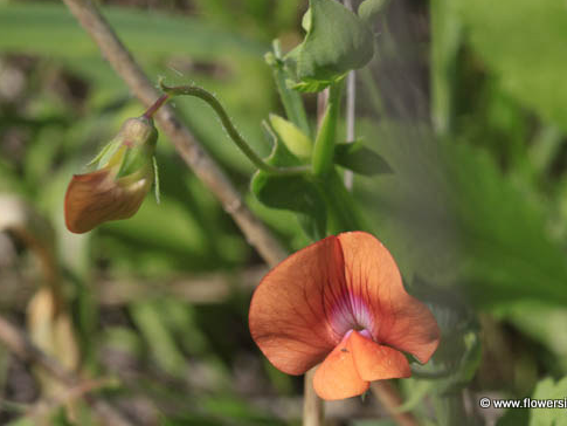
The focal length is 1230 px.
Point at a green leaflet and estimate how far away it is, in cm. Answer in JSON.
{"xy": [331, 43], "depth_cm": 10.8}
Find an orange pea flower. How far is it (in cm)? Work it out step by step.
Location: (341, 316)
Opposite edges: (253, 295), (437, 337)
Apparent span = √((437 − 253)² + (337 − 295)²) = 189 px
Real span ≈ 1.7 cm
Distance = focal length × real span / apparent span = 1230 × 1.7 / 189 = 11.1 cm
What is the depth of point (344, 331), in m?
0.117
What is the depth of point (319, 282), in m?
0.111
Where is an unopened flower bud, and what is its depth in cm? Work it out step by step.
Location: (113, 178)
Opposite edges: (74, 232), (153, 124)
Apparent span = √((153 − 74)² + (232 − 124)²) = 134 px
Real span ≈ 1.2 cm
Distance = focal length × real span / apparent span = 1230 × 1.2 / 134 = 11.0 cm
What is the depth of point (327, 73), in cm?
11.1
